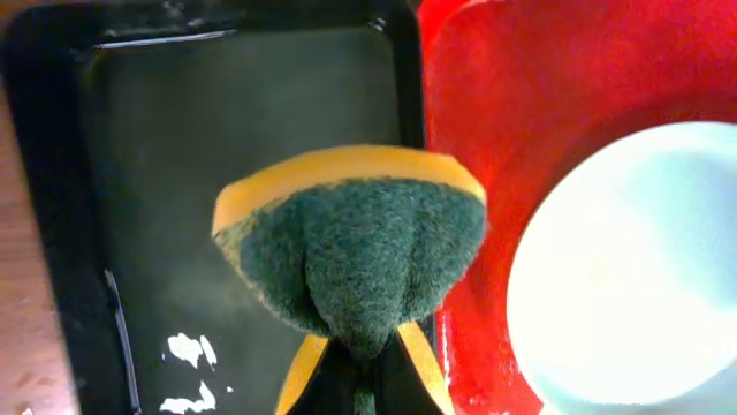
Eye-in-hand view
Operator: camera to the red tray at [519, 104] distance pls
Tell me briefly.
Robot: Maybe 0.210 meters.
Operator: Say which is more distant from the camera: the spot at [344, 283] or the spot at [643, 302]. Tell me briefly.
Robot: The spot at [643, 302] lies farther out.
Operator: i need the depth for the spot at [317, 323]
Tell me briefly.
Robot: Somewhere near 0.079 meters.
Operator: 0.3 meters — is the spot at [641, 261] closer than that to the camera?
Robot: yes
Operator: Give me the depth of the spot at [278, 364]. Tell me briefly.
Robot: Roughly 0.229 meters from the viewpoint.
